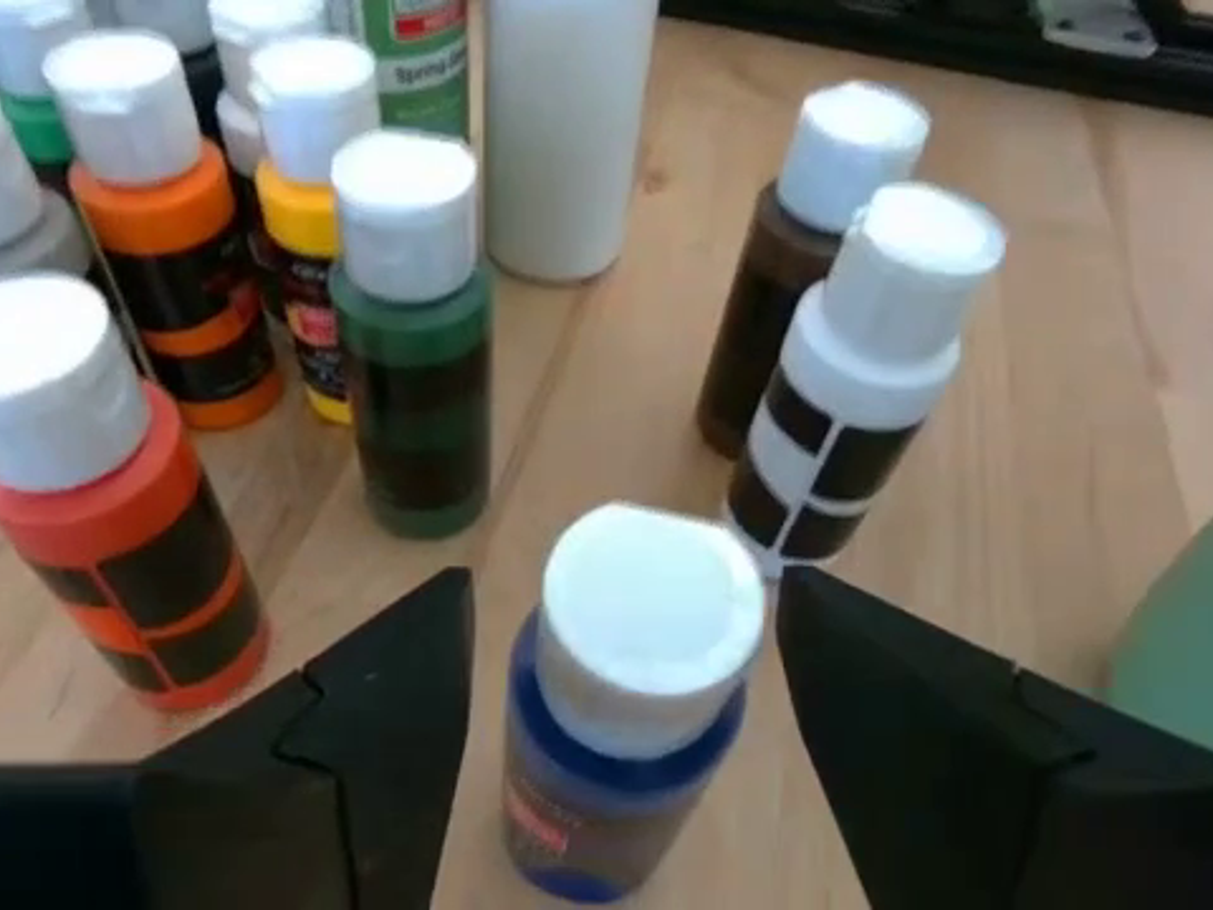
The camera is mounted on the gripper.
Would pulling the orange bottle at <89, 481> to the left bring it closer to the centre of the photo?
No.
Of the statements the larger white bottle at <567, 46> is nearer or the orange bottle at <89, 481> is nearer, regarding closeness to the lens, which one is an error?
The larger white bottle is nearer.
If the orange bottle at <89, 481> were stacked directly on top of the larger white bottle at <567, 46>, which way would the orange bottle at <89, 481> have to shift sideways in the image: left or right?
Right.
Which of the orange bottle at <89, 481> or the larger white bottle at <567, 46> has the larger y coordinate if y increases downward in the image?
The orange bottle.
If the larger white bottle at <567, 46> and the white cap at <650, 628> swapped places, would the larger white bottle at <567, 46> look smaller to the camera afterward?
No.
